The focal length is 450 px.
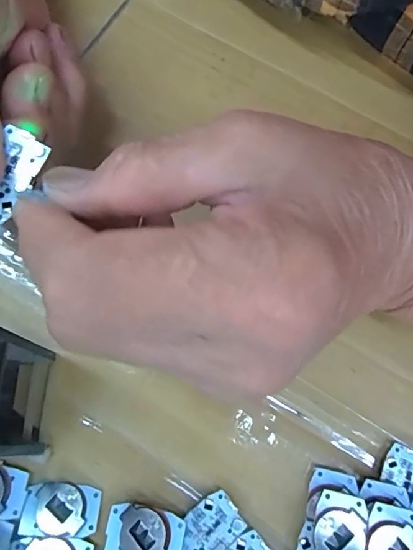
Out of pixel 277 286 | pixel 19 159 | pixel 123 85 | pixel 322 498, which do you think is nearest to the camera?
pixel 277 286

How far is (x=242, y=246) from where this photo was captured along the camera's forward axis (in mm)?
95

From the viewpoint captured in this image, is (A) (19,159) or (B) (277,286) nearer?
(B) (277,286)

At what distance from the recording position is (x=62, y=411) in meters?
0.186

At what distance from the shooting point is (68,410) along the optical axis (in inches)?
7.33

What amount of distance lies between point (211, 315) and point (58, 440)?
121 mm

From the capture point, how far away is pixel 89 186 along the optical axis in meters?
0.130

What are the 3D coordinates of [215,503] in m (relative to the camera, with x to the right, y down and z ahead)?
(0.004, 0.087, 0.172)

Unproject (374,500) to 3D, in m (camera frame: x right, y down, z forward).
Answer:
(0.062, 0.082, 0.164)

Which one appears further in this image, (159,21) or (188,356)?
(159,21)

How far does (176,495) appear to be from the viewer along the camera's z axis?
178mm

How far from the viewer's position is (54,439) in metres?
0.183

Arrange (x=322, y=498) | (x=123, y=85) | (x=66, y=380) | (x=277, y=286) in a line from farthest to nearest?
(x=123, y=85) → (x=66, y=380) → (x=322, y=498) → (x=277, y=286)

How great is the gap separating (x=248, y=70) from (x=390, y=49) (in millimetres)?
67

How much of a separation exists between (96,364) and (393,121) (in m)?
0.177

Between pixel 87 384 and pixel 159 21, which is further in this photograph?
pixel 159 21

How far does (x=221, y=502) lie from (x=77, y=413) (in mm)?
67

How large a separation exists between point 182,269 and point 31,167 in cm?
7.7

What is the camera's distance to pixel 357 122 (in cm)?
21.3

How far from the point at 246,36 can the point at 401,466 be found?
210 mm

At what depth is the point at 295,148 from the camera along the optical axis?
0.385ft

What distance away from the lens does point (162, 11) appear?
0.755 feet

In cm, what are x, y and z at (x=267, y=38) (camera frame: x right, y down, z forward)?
(3.1, -12.1, 22.7)
